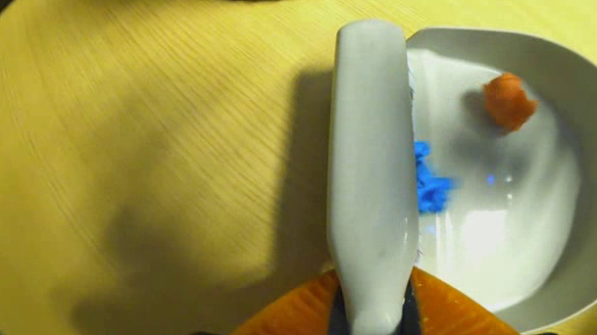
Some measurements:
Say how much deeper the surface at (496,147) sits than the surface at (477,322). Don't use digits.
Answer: Four inches
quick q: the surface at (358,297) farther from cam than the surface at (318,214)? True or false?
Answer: False
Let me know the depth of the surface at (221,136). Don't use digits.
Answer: Seven inches
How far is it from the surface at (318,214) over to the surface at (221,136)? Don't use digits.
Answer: Three inches
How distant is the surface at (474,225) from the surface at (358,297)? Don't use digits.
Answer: Four inches
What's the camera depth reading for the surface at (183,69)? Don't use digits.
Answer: Eight inches
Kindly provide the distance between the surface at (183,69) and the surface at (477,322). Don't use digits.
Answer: Nine inches
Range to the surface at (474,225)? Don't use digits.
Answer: Six inches
